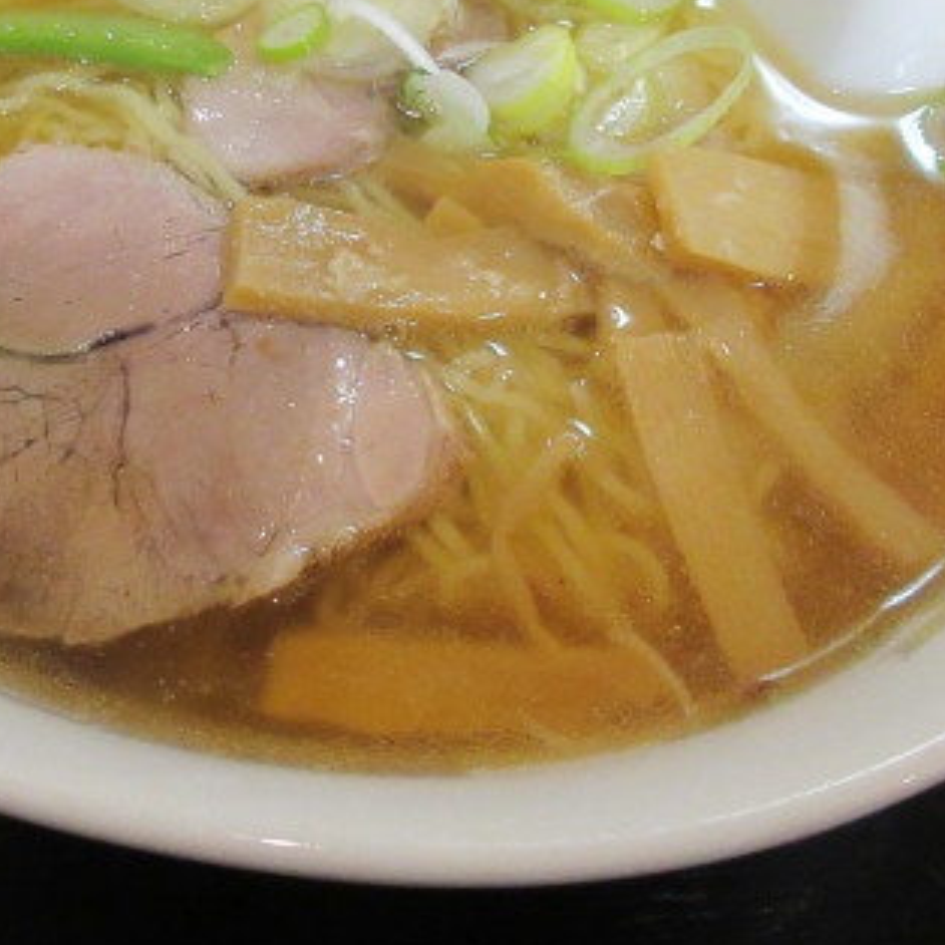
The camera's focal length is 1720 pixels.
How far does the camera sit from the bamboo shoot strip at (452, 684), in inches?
Its depth is about 6.8 inches.

